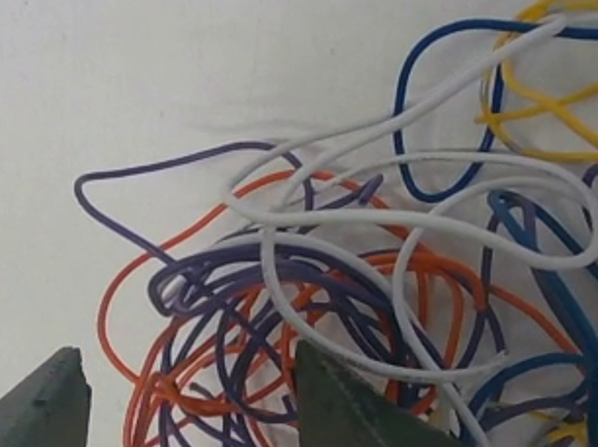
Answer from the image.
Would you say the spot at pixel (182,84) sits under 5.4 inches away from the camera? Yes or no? no
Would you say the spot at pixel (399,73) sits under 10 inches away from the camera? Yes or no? yes
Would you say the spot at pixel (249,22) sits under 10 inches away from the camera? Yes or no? yes
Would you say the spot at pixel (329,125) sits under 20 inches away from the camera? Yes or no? yes
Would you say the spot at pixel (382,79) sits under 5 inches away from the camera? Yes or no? no
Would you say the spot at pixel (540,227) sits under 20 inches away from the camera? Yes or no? yes
